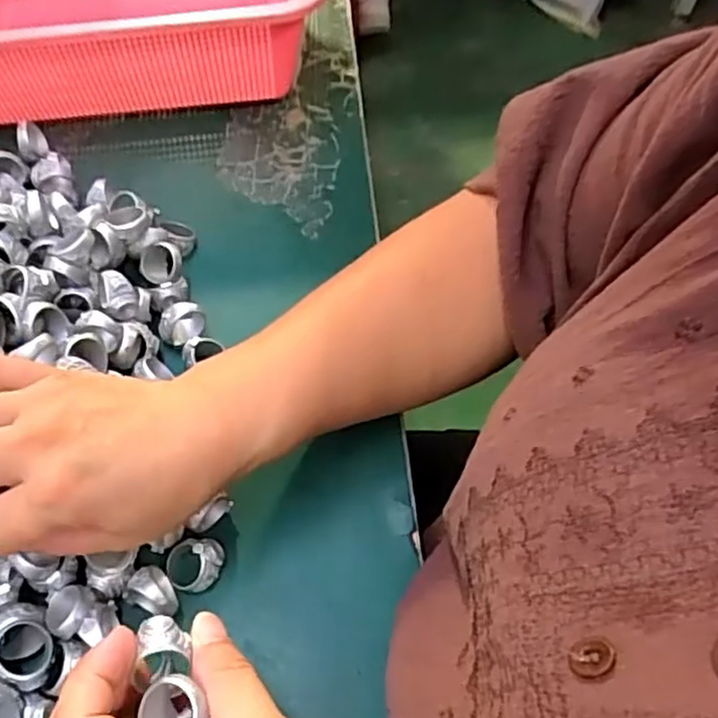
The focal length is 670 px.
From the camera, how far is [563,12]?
2.117 m

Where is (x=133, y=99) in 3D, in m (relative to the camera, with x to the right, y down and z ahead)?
(-0.164, -0.181, 0.496)

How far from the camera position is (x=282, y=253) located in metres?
0.442

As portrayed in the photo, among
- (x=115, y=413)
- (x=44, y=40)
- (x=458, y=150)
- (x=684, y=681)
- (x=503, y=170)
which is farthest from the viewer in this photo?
(x=458, y=150)

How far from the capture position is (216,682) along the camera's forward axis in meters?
0.214

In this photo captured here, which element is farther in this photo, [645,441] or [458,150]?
[458,150]

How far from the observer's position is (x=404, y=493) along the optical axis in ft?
1.133

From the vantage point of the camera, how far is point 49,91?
1.550ft

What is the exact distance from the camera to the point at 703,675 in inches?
6.68

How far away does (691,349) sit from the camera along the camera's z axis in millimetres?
211

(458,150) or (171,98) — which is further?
(458,150)

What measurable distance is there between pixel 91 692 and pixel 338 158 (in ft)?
1.296

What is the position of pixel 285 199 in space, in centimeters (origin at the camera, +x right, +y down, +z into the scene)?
(-5.3, -10.5, 47.2)

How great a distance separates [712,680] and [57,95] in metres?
0.505

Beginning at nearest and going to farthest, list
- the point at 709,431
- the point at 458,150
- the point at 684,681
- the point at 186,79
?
the point at 684,681, the point at 709,431, the point at 186,79, the point at 458,150

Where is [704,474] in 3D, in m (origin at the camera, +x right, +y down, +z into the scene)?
(0.092, 0.033, 0.192)

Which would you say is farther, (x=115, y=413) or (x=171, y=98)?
(x=171, y=98)

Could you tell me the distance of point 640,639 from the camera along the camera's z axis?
0.184 metres

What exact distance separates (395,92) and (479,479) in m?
1.640

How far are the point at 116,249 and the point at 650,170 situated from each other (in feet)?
0.919

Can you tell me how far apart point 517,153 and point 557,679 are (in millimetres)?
220

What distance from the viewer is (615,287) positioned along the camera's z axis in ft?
0.828

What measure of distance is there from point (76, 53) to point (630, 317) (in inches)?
15.23
